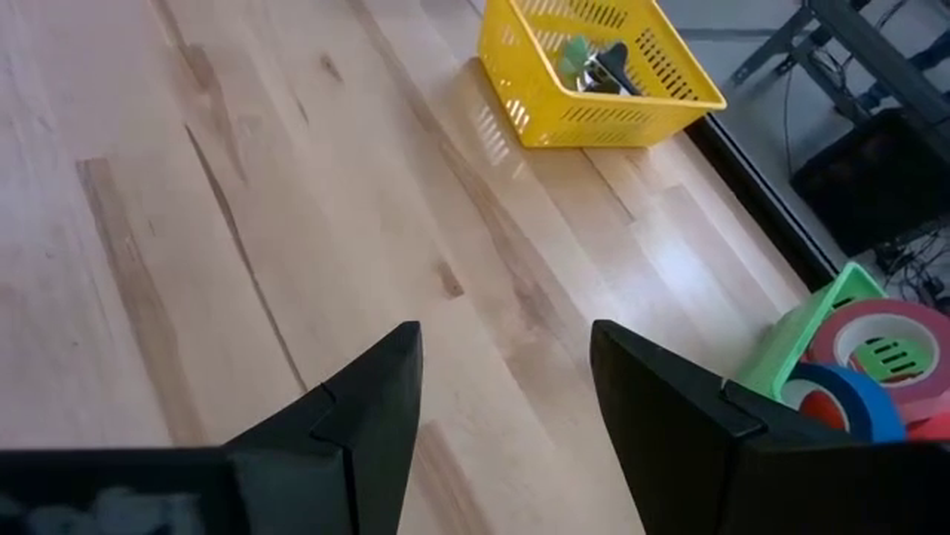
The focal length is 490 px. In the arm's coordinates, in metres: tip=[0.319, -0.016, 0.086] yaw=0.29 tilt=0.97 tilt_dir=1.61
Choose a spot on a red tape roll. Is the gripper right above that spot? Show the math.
Red tape roll: pixel (876, 318)
Spot straight below the gripper: (408, 443)
Gap right in the picture ≈ 0.249 m
Gap up in the picture ≈ 0.076 m
Picture right, in the arm's axes = (cos(yaw), sin(yaw)) = (cos(0.29), sin(0.29)) = (0.958, 0.286)
Picture up, in the arm's axes = (-sin(yaw), cos(yaw)) = (-0.286, 0.958)
Move = gap right × picture right + gap up × picture up = 0.249 × (0.958, 0.286) + 0.076 × (-0.286, 0.958) = (0.217, 0.144) m
Target = tip + move = (0.319, -0.016) + (0.217, 0.144) = (0.536, 0.128) m
Length of the move = √(0.217² + 0.144²) = 0.260 m
Lined up (within 0.02 m)? 0.260 ≥ 0.02, so no
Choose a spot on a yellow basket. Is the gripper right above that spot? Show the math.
Yellow basket: pixel (561, 118)
Spot straight below the gripper: (408, 443)
Gap right in the picture ≈ 0.070 m
Gap up in the picture ≈ 0.181 m
Picture right, in the arm's axes = (cos(yaw), sin(yaw)) = (cos(0.29), sin(0.29)) = (0.958, 0.286)
Picture up, in the arm's axes = (-sin(yaw), cos(yaw)) = (-0.286, 0.958)
Move = gap right × picture right + gap up × picture up = 0.070 × (0.958, 0.286) + 0.181 × (-0.286, 0.958) = (0.015, 0.193) m
Target = tip + move = (0.319, -0.016) + (0.015, 0.193) = (0.334, 0.177) m
Length of the move = √(0.015² + 0.193²) = 0.194 m
Lined up (within 0.02 m)? 0.194 ≥ 0.02, so no
